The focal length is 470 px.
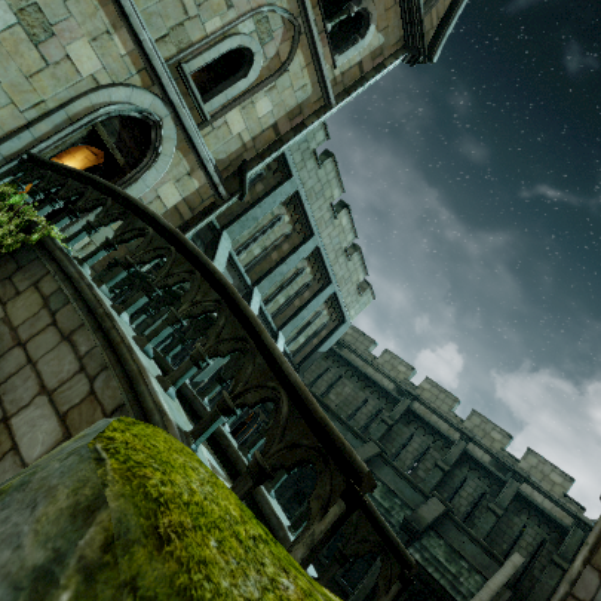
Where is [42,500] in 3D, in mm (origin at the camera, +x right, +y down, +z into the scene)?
(-486, 370, 969)

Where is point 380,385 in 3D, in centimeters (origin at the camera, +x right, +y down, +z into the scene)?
(460, 464, 2767)

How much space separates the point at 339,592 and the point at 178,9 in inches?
773

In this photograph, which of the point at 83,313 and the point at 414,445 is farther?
the point at 414,445

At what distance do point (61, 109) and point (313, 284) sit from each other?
46.2 feet

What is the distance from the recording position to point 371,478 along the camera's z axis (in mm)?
3800

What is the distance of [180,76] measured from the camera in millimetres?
10712

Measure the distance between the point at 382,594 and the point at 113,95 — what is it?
9.89 meters

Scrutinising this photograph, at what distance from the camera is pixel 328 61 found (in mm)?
13188

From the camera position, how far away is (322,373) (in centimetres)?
2957

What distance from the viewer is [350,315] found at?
24902mm

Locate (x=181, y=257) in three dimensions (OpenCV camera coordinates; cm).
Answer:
(-149, -57, 601)

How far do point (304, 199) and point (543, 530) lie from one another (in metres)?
17.7

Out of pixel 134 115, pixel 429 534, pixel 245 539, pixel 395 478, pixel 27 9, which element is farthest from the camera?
pixel 395 478

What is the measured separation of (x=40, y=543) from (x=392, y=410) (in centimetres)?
2703

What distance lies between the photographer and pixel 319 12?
39.9 ft

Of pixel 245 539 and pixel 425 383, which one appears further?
pixel 425 383

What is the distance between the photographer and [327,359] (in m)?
30.0

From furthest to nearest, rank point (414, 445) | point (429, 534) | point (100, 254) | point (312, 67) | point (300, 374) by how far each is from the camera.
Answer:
point (414, 445)
point (300, 374)
point (429, 534)
point (312, 67)
point (100, 254)

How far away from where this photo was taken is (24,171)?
8926 mm

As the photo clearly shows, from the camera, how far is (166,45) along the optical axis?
10.1 meters

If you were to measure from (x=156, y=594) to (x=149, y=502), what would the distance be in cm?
17

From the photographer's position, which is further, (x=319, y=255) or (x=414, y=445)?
(x=414, y=445)
